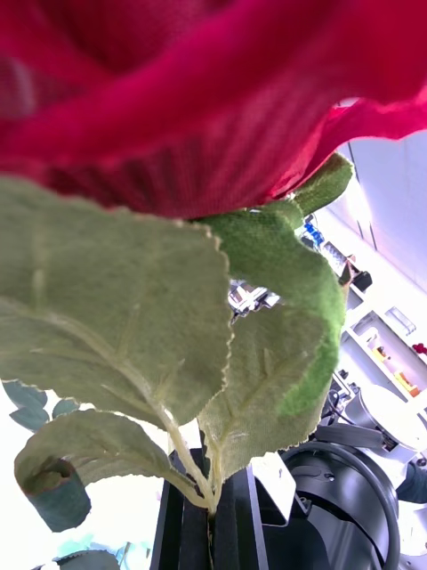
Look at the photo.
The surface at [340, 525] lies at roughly 20.5 cm from the camera.
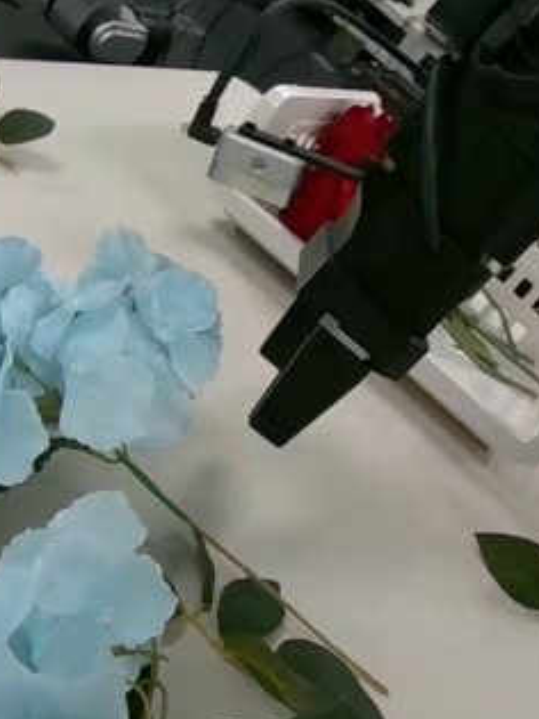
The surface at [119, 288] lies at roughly 38.2 cm from the camera.
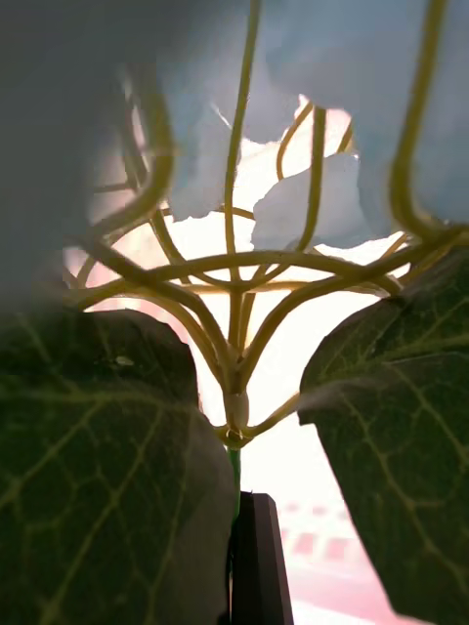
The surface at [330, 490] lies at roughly 35.3 cm from the camera.
